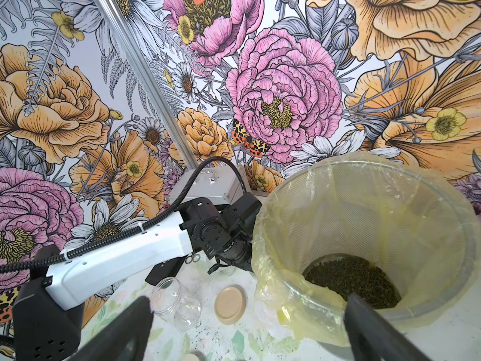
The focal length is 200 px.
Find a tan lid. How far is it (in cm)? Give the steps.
Pixel: (231, 301)
Opposite edges: (216, 298), (243, 312)
Apparent size = sqrt((243 - 216)^2 + (312 - 298)^2) = 30 px
Real size: about 8.3 cm
Depth = focal length * real size / apparent size = 200 * 8.3 / 30 = 55.3 cm
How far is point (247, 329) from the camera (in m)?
0.480
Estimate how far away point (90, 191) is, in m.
0.640
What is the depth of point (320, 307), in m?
0.233
